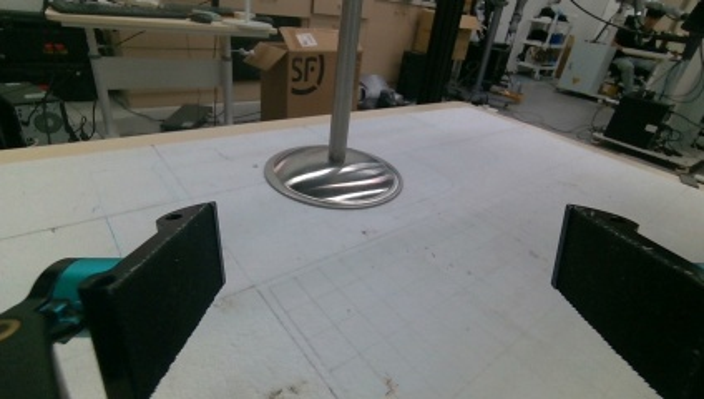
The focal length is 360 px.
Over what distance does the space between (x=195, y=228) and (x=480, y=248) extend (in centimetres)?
27.6

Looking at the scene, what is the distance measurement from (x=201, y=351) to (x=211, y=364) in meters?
0.011

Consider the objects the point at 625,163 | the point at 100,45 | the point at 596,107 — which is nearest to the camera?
the point at 625,163

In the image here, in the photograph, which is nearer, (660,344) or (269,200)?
(660,344)

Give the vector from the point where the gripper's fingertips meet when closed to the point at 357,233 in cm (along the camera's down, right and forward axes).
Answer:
(2.1, -0.5, 19.4)

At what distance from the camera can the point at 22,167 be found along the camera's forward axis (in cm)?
33.5

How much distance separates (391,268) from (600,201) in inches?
12.26

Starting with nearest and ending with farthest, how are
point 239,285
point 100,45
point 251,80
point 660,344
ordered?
point 660,344 → point 239,285 → point 100,45 → point 251,80

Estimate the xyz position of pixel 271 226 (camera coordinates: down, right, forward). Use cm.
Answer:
(2.3, -6.7, 30.1)

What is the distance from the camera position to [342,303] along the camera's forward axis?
0.237m

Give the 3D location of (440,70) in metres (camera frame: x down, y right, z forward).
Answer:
(-0.621, 0.426, 1.732)

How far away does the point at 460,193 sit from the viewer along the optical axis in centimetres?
39.6

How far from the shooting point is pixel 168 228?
0.074 m

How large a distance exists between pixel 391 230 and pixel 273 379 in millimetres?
166

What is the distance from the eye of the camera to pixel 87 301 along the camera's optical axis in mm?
54

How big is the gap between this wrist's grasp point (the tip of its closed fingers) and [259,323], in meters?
0.137

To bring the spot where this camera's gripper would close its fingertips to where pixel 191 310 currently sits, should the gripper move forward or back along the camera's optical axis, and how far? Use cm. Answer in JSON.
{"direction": "back", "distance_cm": 3.6}

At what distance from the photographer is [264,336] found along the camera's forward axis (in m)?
0.207

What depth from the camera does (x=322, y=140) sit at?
0.485 metres

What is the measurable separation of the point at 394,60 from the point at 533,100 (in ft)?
5.134

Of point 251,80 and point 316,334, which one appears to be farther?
point 251,80

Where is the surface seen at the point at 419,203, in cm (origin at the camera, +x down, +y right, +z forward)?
(0.4, 6.8, 36.5)

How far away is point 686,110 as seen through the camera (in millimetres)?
2779

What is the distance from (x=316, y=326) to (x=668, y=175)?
0.615 m

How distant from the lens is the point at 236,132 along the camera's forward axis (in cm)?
47.6

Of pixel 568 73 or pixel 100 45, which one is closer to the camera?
pixel 100 45

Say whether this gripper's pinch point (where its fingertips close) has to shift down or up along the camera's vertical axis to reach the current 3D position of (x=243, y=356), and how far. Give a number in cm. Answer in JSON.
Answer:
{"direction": "down", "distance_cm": 7.7}
